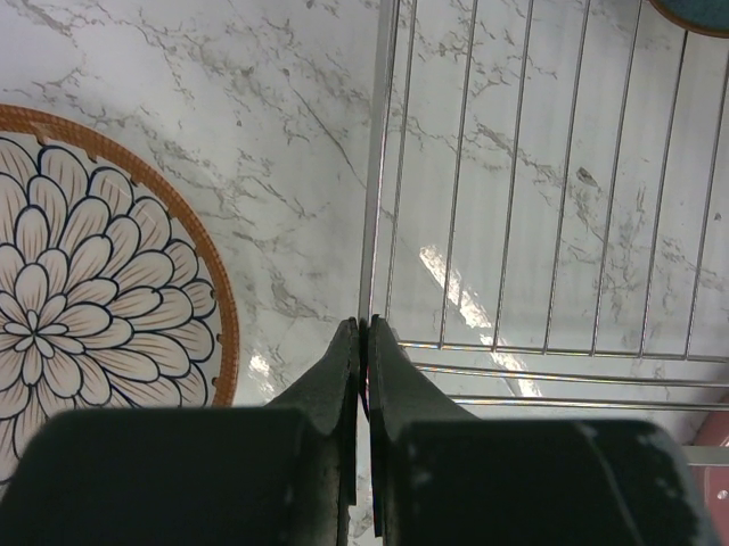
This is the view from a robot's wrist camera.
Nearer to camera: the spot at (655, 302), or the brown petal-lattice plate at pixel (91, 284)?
The brown petal-lattice plate at pixel (91, 284)
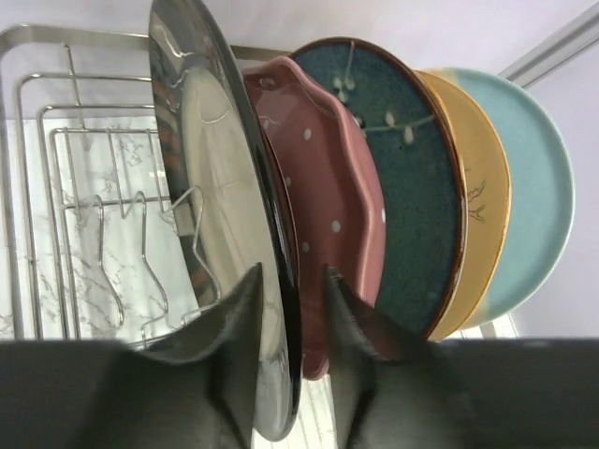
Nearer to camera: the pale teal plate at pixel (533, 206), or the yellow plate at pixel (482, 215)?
The yellow plate
